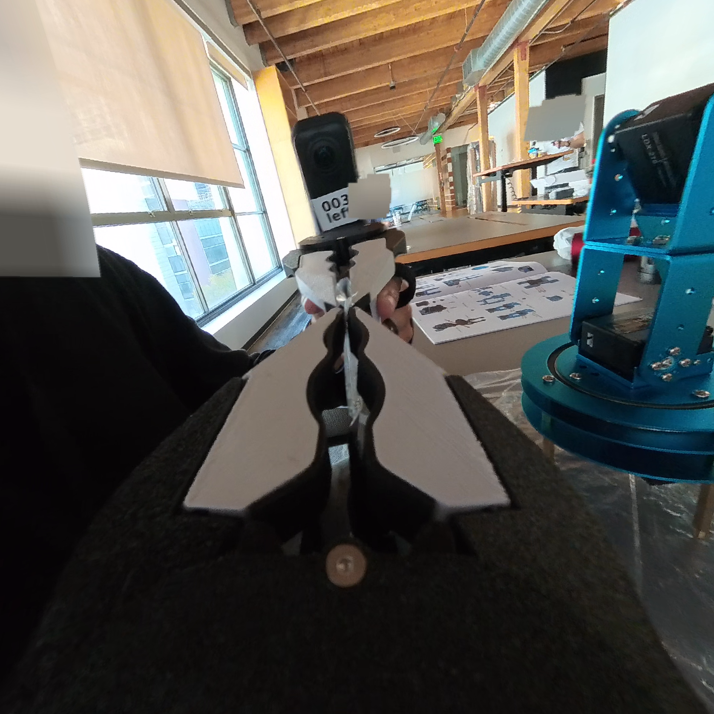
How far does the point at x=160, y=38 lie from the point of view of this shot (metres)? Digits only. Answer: 2.40
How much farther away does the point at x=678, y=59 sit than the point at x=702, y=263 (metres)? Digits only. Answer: 4.20
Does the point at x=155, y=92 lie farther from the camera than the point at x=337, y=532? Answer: yes
